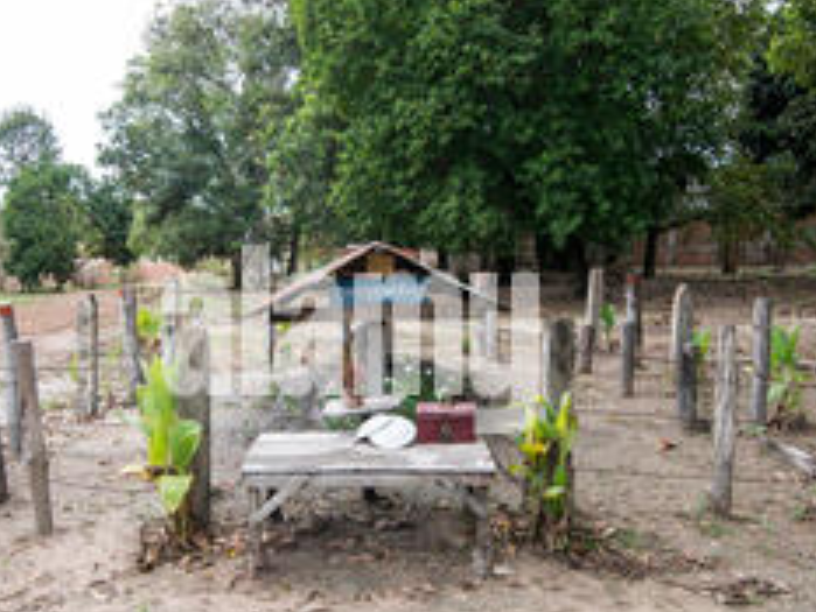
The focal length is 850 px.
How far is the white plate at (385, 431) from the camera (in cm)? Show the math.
Edge pixels: (356, 431), (417, 431)
True span ~ 36.4 cm
Span in the image = 417 - 356 = 61 px
Depth = focal length * true span / span in the image = 850 * 36.4 / 61 = 507.2 cm
